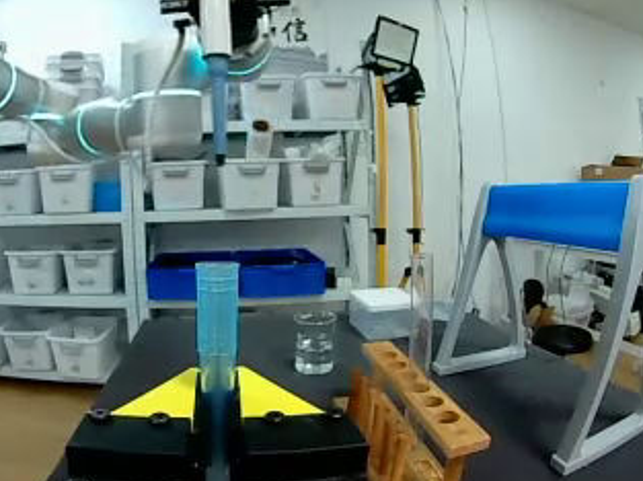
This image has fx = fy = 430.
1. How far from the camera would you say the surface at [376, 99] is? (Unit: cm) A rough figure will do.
roughly 205 centimetres
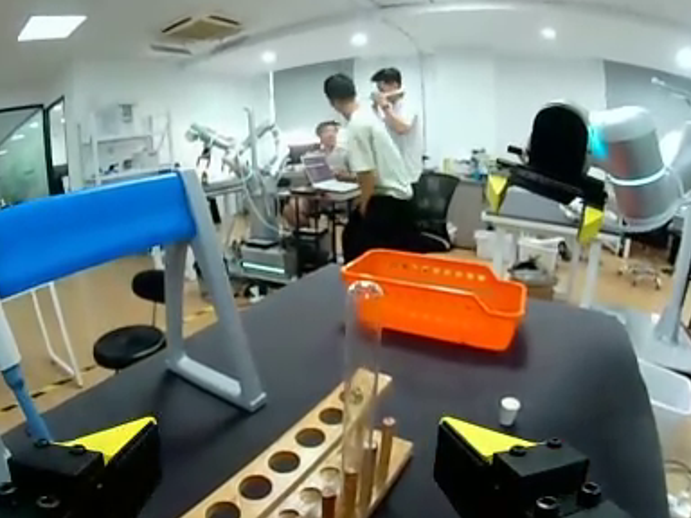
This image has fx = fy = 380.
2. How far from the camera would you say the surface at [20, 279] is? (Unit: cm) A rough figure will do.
roughly 21 centimetres
